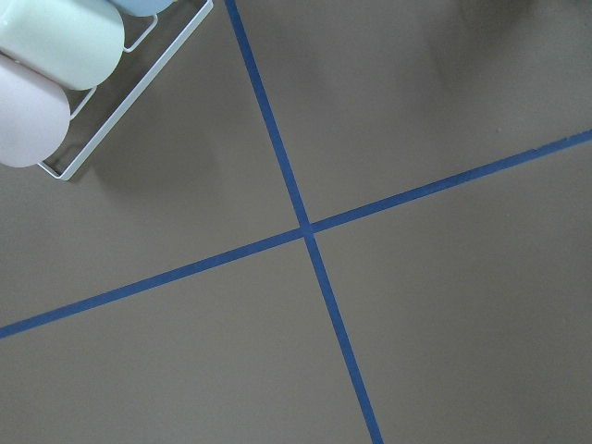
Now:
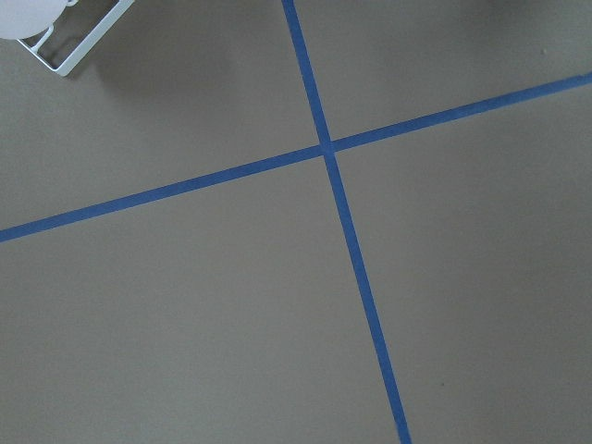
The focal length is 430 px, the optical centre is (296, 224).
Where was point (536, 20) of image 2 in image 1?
[489, 103]
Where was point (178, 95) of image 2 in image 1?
[169, 191]
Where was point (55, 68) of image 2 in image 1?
[58, 175]
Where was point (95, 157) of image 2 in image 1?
[97, 251]
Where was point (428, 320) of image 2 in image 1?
[411, 384]
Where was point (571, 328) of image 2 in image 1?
[545, 384]
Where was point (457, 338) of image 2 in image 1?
[439, 399]
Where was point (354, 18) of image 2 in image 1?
[324, 112]
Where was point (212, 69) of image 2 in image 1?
[198, 166]
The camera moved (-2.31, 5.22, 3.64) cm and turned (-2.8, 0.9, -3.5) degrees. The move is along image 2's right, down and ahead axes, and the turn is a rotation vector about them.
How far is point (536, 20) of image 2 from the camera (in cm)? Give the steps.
In image 1: (489, 103)
Lens distortion: small
Without the rotation = (489, 103) rotated by (2.8, -0.9, 3.5) degrees = (491, 93)
Disparity in y = 93 - 20 = 73 px
Pixels from centre = 93 - 224 = -131 px
Depth = (focal length × move down - pixels from centre × move ahead) / disparity = (430 × 5.22 - (-131) × 3.64) / 73 = (2244.6 - (-476.84)) / 73 = 2721.44 / 73 = 37.3 cm
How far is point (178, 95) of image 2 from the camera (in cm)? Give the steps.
In image 1: (169, 191)
Lens distortion: small
Without the rotation = (169, 191) rotated by (2.8, -0.9, 3.5) degrees = (164, 162)
Disparity in y = 162 - 95 = 67 px
Pixels from centre = 162 - 224 = -62 px
Depth = (focal length × move down - pixels from centre × move ahead) / disparity = (430 × 5.22 - (-62) × 3.64) / 67 = (2244.6 - (-225.68)) / 67 = 2470.28 / 67 = 36.9 cm
